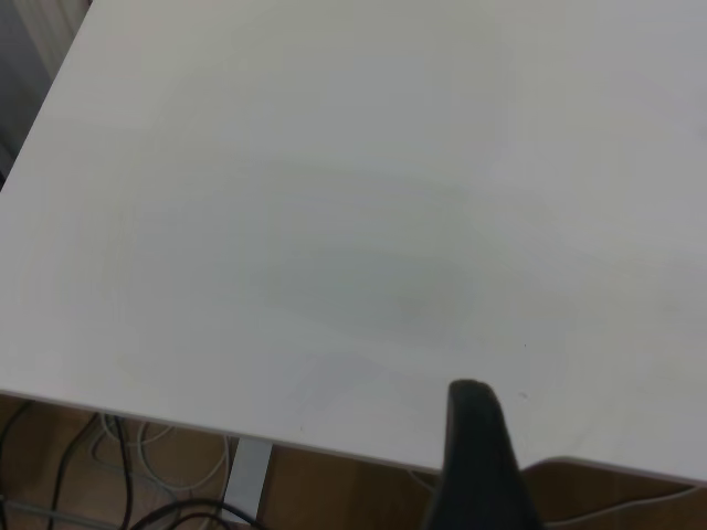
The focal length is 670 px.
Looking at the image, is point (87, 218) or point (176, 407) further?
point (87, 218)

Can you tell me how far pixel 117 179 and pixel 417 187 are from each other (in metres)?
0.235

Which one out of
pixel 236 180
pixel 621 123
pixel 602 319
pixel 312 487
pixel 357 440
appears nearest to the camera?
pixel 357 440

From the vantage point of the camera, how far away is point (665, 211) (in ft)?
1.767

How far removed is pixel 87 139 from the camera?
54.9 cm

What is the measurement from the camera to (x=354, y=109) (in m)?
0.572

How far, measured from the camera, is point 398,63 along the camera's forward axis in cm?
59.6

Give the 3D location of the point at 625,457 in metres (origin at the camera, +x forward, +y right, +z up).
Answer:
(0.452, 0.175, -0.122)

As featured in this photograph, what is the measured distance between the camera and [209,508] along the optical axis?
3.793ft

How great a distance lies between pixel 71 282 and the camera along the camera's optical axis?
49.3 cm

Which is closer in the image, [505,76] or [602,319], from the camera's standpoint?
[602,319]

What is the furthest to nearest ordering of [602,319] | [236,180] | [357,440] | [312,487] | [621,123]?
[312,487], [621,123], [236,180], [602,319], [357,440]

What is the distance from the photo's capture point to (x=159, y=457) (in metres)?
1.201

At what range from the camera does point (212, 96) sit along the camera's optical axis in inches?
22.56

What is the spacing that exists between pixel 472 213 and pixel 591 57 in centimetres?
20.0

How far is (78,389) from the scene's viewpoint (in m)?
0.457

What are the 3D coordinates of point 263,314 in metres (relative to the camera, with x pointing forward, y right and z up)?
(0.486, -0.070, -0.030)

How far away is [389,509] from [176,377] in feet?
2.525

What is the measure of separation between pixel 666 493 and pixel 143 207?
106.1cm

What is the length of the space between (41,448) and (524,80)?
1051 mm

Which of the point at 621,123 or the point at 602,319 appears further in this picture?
the point at 621,123

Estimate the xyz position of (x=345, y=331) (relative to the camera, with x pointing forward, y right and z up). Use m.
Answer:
(0.483, -0.011, -0.042)

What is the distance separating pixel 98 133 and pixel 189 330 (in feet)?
0.637
